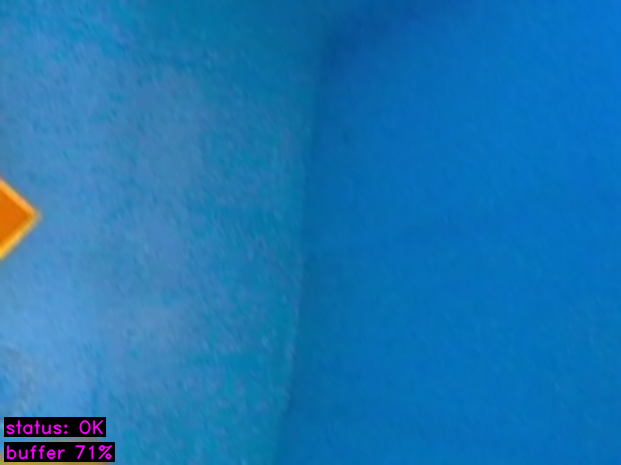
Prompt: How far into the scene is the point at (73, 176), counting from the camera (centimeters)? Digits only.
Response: 18.0

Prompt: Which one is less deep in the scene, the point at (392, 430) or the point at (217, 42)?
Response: point at (392, 430)

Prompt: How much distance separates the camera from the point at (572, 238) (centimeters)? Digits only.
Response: 11.8

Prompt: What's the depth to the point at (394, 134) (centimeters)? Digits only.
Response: 17.1

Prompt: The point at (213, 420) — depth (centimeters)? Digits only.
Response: 18.7

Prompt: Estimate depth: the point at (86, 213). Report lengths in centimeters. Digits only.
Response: 18.1

